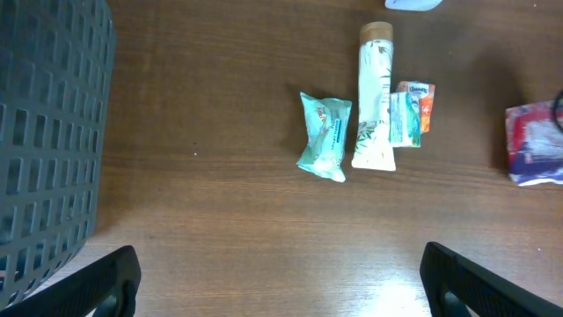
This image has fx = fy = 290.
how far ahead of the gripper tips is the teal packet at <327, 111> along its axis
~30.7 cm
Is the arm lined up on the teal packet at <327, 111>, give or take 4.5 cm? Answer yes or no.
no
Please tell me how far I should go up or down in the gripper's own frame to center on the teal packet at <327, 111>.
down: 4.1 cm
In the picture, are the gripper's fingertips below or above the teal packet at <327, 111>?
below
